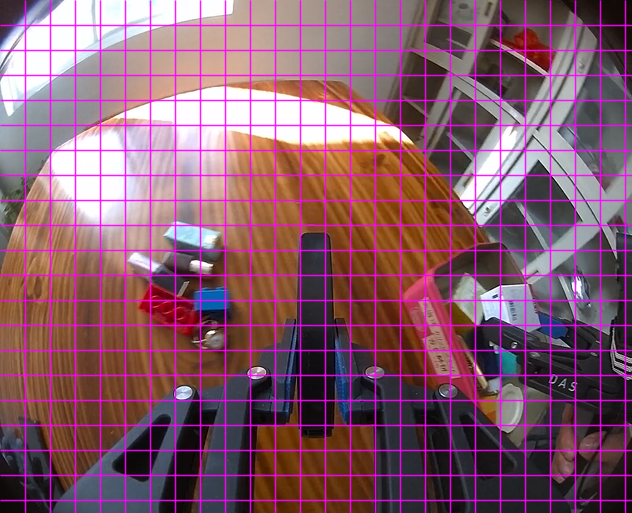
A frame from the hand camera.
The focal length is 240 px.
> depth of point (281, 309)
approx. 24.2 cm
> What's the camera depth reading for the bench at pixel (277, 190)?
approx. 32.3 cm
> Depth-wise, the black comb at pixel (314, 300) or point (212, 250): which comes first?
the black comb at pixel (314, 300)
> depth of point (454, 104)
approx. 83.4 cm
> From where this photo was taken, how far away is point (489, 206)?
approx. 84.7 cm
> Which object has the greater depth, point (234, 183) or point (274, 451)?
point (234, 183)
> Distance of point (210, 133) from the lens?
approx. 37.9 cm
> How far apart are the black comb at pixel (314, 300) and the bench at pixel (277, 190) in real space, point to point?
approx. 25.2 cm
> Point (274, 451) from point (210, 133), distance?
approx. 49.1 cm
